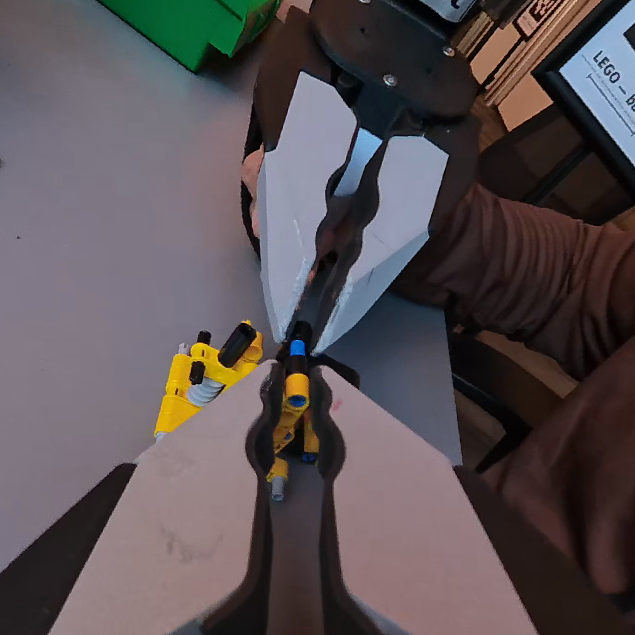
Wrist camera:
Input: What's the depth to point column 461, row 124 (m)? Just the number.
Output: 0.228
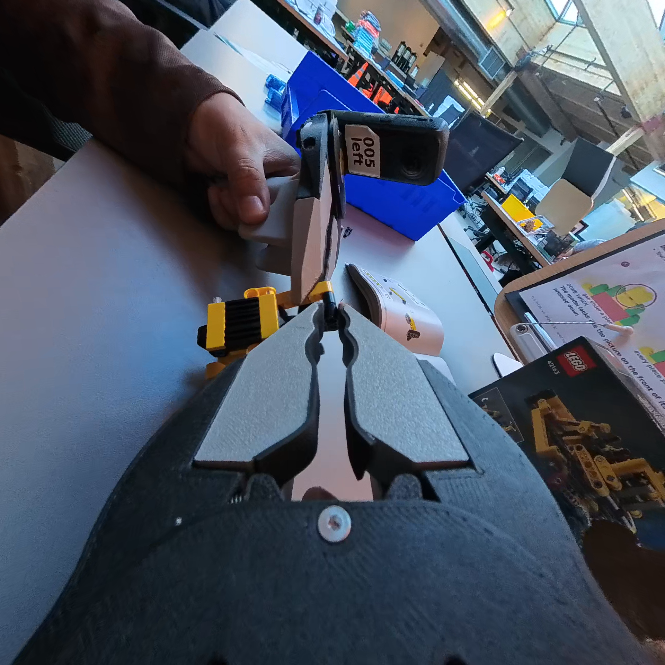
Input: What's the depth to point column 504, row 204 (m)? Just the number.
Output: 2.179
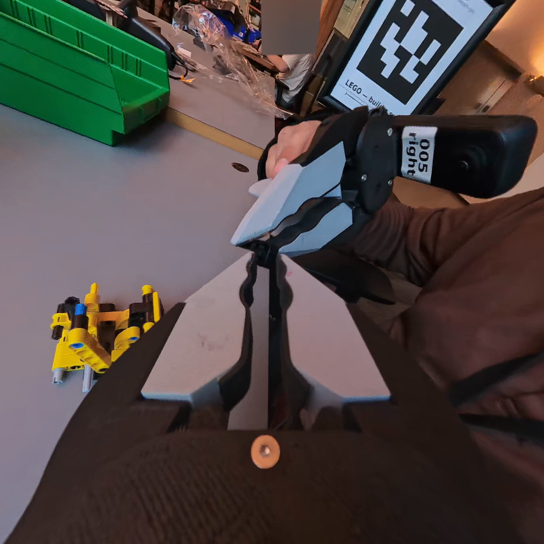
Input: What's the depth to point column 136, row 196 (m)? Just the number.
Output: 0.305
